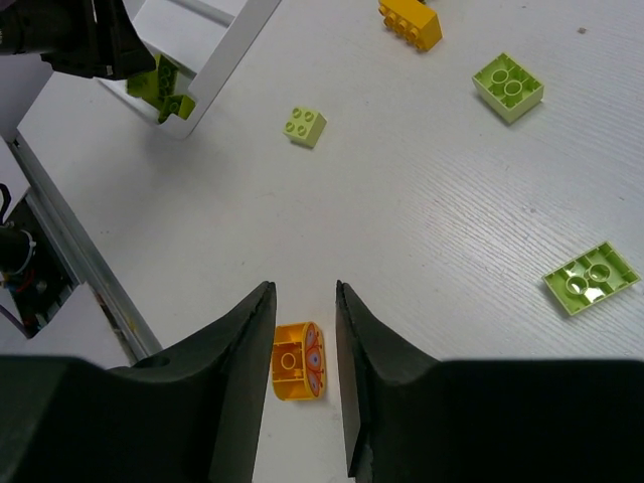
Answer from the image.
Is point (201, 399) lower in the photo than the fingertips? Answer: yes
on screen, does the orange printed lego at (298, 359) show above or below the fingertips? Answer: below
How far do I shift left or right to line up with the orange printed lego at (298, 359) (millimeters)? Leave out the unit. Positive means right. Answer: -14
